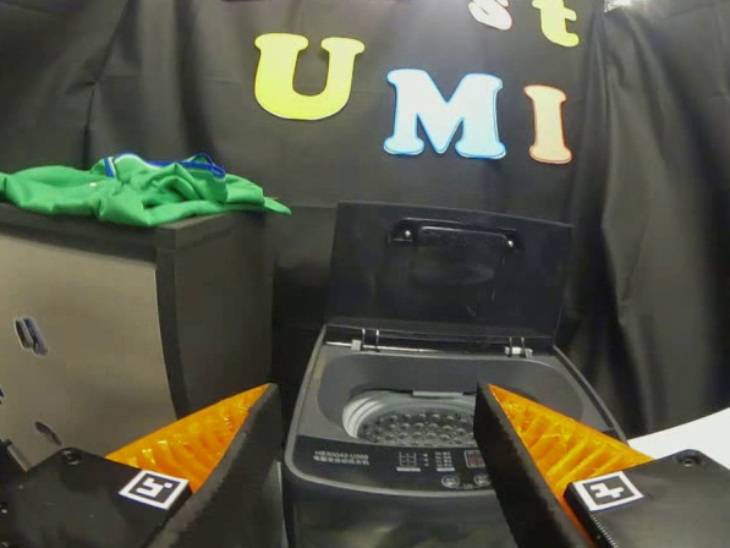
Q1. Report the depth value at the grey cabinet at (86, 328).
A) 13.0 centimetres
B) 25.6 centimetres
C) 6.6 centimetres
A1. B

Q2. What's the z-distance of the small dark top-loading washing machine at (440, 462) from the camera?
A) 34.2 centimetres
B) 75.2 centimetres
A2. A

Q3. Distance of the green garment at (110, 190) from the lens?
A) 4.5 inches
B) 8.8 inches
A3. B

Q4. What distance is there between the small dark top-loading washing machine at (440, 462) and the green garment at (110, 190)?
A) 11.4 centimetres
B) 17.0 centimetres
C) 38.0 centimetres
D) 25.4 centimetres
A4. C

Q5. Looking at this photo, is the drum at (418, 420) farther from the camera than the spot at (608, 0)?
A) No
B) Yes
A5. A

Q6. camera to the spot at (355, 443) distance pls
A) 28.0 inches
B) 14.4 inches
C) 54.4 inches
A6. B

